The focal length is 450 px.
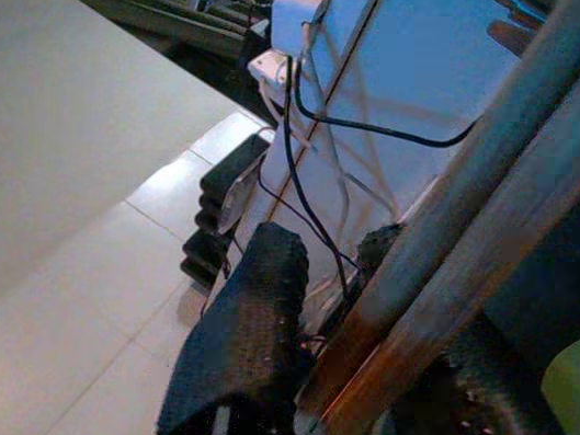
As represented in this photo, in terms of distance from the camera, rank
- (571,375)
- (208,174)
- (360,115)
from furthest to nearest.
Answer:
(208,174) > (360,115) > (571,375)

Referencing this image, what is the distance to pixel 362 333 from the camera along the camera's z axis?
6.8 centimetres

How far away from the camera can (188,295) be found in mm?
1103

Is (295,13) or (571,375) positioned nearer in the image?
(571,375)

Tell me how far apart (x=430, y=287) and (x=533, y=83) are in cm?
3.2

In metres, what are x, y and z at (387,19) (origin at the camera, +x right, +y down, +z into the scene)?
(0.097, -0.198, 0.426)

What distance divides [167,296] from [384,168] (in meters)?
0.729

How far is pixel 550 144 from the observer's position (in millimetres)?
59

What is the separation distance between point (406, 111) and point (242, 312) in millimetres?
454

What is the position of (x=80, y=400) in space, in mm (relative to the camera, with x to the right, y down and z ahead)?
(-427, 373, 920)

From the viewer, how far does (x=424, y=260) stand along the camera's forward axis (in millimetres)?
60

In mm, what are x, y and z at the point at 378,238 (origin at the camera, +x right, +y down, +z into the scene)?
(19, 4, 93)

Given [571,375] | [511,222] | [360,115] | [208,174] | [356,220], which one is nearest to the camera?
[511,222]

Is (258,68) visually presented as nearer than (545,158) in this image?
No

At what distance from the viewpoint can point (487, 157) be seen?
0.060m

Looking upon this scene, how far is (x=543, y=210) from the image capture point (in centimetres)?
5.9

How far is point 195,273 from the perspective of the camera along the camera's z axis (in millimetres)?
1041

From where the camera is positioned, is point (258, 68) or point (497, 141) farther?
point (258, 68)

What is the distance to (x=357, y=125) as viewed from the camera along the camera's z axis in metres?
0.444

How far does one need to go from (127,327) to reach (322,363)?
1.045 metres

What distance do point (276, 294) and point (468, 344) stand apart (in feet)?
0.098

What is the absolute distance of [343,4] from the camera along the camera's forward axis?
0.423 m

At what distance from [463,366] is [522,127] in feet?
0.114
